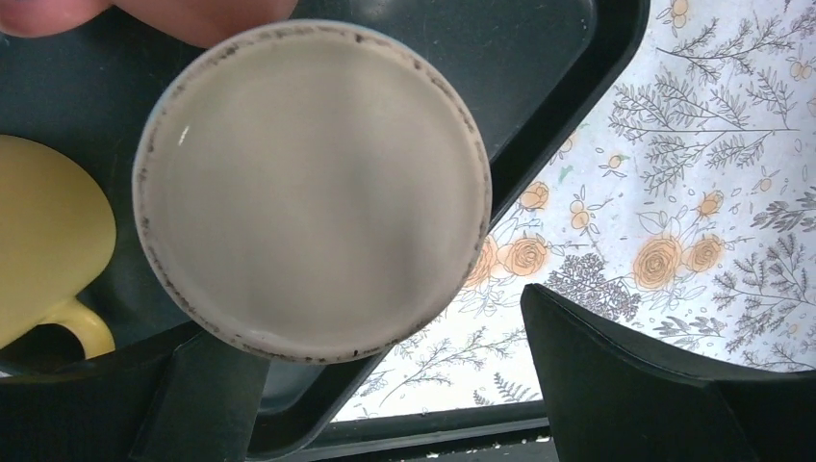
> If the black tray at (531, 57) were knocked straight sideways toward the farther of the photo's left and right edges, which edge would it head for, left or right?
left
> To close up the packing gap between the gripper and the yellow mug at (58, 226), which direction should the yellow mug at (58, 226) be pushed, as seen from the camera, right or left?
right
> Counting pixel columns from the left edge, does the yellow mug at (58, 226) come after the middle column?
no
